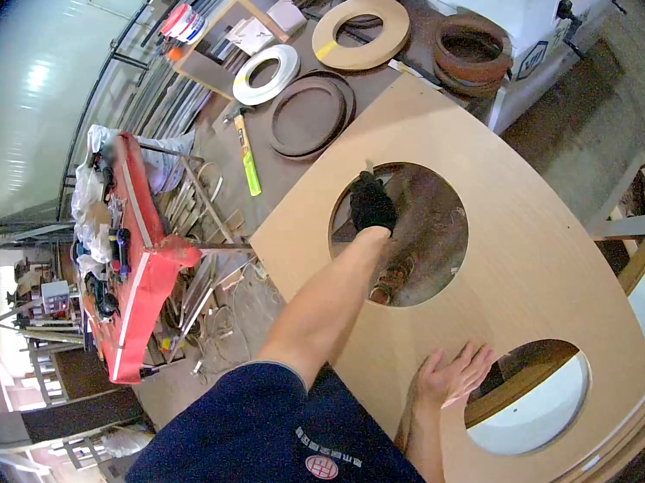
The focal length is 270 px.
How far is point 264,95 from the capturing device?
683mm

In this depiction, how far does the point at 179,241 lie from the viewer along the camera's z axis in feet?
3.31

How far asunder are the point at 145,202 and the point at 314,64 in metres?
0.95

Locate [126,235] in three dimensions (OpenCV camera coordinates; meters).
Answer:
(-0.854, -0.027, 0.924)

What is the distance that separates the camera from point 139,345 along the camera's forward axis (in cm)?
128.8

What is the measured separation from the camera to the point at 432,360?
431 millimetres

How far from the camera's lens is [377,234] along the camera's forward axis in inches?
17.09

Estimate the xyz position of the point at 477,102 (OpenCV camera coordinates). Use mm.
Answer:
(423, -387, 571)

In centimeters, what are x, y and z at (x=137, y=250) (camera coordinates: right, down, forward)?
(-77.9, 3.9, 92.5)

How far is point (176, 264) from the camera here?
1.07m

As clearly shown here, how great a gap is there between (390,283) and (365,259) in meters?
0.93

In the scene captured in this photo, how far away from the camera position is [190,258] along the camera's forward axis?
1.11 metres

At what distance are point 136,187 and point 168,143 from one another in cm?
106.4

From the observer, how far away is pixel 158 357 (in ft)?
5.80

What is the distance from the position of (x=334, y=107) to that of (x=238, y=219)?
47.23 inches

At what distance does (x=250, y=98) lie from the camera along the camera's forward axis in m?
0.70

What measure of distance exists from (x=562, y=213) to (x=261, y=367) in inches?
22.93
